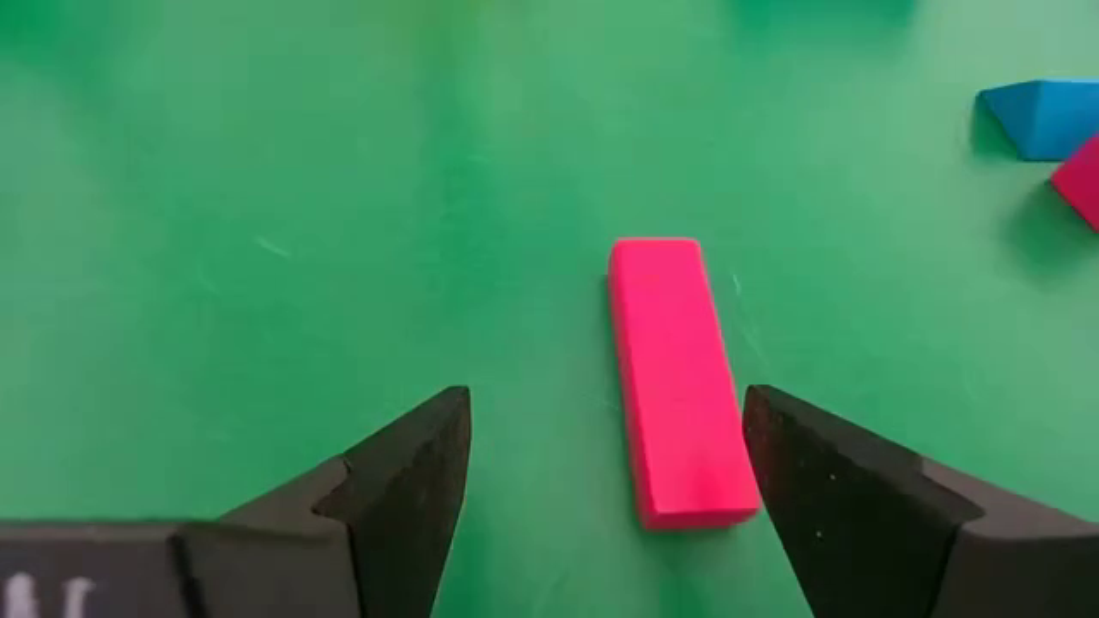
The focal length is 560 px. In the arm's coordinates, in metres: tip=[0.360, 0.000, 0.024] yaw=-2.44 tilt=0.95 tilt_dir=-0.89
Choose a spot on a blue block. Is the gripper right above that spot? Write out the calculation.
Blue block: pixel (1043, 109)
Spot straight below the gripper: (590, 464)
Offset right in the picture: about 0.173 m
Offset up in the picture: about 0.132 m
Picture right, in the arm's axes = (cos(yaw), sin(yaw)) = (cos(-2.44), sin(-2.44)) = (-0.764, -0.645)
Picture up, in the arm's axes = (-sin(yaw), cos(yaw)) = (0.645, -0.764)
Move = offset right * picture right + offset up * picture up = 0.173 * (-0.764, -0.645) + 0.132 * (0.645, -0.764) = (-0.047, -0.212) m
Target = tip + move = (0.360, 0.000) + (-0.047, -0.212) = (0.313, -0.212) m
Length of the move = sqrt((-0.047)^2 + (-0.212)^2) = 0.217 m
Lined up (within 0.02 m)? 0.217 >= 0.02, so no
